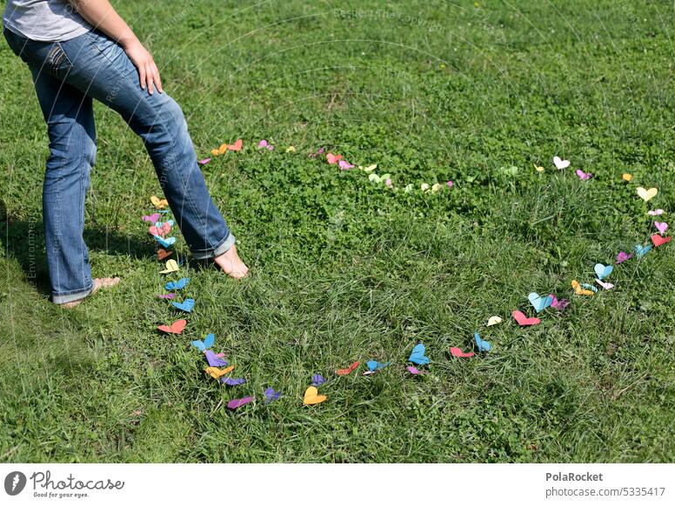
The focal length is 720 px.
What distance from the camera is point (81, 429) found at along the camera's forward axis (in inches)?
99.8

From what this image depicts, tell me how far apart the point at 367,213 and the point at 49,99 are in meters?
1.58

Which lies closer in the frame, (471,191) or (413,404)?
(413,404)

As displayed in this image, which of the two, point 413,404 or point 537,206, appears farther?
point 537,206

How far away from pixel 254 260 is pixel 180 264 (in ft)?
1.12

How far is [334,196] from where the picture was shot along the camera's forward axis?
374 centimetres

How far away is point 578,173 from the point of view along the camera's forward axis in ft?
12.5

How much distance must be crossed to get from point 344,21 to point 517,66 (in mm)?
1539

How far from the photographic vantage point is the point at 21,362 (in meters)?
2.74

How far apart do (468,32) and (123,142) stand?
2.82 m

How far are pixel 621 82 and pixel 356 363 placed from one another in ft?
10.2

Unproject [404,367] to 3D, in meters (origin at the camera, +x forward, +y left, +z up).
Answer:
(2.81, -0.26, -0.45)

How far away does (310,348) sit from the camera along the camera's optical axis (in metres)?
2.87

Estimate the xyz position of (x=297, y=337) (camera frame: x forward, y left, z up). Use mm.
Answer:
(2913, 164, -343)

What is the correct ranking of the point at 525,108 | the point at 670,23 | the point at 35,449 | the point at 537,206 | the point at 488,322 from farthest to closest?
1. the point at 670,23
2. the point at 525,108
3. the point at 537,206
4. the point at 488,322
5. the point at 35,449

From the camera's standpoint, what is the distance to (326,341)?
290 centimetres

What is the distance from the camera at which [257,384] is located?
2.68m

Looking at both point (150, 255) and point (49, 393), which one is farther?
point (150, 255)

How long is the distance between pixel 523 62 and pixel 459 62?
46 cm

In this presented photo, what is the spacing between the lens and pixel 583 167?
3886 mm

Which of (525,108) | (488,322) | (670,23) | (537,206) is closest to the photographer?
(488,322)

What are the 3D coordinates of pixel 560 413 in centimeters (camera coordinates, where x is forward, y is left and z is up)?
(257, -80, -57)

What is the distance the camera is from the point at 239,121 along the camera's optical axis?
14.9 ft
